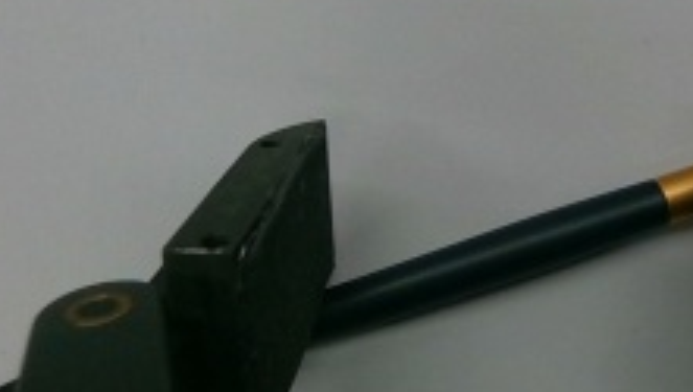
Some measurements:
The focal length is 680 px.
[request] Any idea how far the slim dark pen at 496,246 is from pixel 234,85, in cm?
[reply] About 5.3 cm, straight-line.
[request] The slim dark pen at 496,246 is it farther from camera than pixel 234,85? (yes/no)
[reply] No.
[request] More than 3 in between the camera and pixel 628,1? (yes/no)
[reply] Yes.
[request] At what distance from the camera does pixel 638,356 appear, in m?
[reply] 0.093 m or so.
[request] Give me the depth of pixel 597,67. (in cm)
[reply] I'd estimate 11.1 cm.
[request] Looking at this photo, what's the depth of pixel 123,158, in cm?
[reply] Roughly 11.8 cm from the viewpoint.
